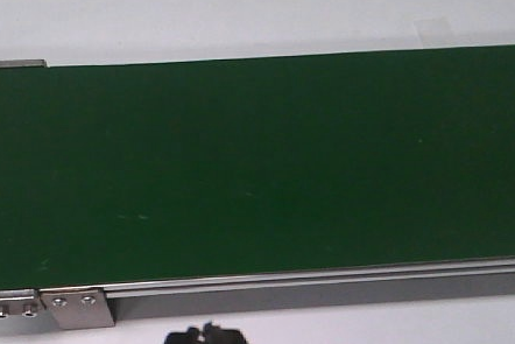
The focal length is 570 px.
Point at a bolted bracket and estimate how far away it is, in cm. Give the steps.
Pixel: (78, 309)
Edge pixels: (47, 308), (108, 308)
Apparent span = 108 − 47 = 61 px
True span ≈ 3.5 cm
Distance = focal length × true span / apparent span = 570 × 3.5 / 61 = 32.7 cm
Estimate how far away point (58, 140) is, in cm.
34.5
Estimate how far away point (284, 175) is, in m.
0.338
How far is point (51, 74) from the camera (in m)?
0.364
